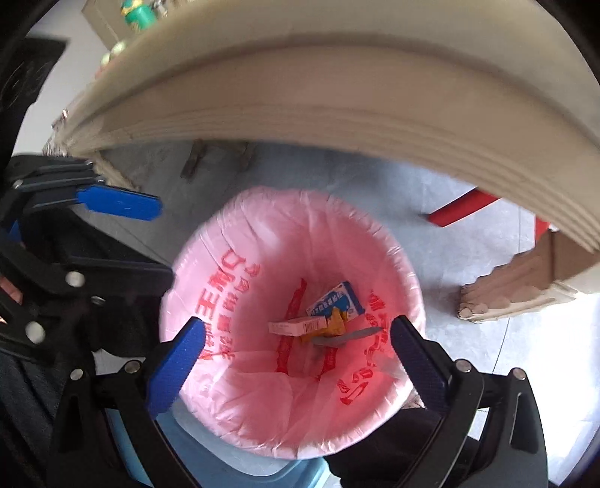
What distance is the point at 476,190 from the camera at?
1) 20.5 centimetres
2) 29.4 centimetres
2
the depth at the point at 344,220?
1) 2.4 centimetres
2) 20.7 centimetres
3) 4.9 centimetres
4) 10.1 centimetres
2
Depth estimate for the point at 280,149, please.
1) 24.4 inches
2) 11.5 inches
1
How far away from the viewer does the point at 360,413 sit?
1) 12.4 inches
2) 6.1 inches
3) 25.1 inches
2
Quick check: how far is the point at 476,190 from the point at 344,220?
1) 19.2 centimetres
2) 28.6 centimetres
2
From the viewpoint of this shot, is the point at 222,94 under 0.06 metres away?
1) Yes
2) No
2
